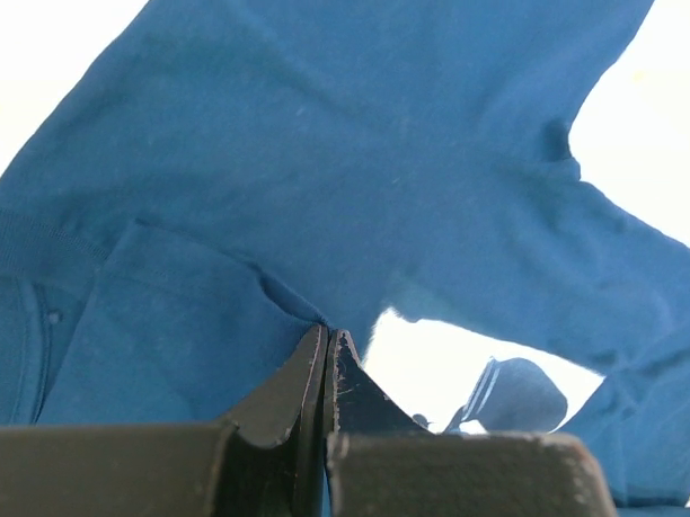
Depth reading at the point at (541, 114)? The estimated depth of the point at (541, 114) from the camera is 24.6 cm.
how far apart the point at (347, 137) and the point at (451, 226) As the crow flies, the point at (347, 137) to the point at (451, 226) is 7.8 cm.
Please tell me the depth of the point at (610, 87) as seen from the camera. The distance between the camera and the point at (610, 87) comes out to 26.6 cm.
